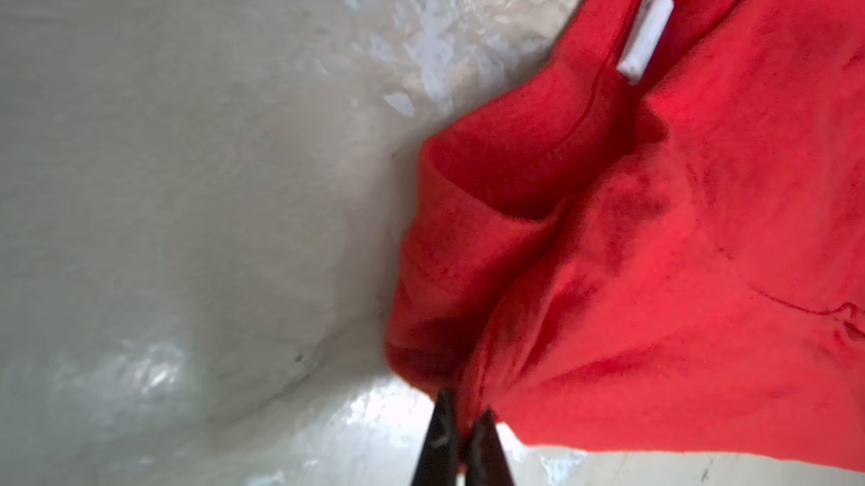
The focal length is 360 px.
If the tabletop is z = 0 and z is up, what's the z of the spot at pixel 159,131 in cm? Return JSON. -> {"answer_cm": 0.0}
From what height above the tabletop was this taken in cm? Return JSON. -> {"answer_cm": 9.5}
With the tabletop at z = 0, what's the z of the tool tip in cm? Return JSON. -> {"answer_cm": 1.8}
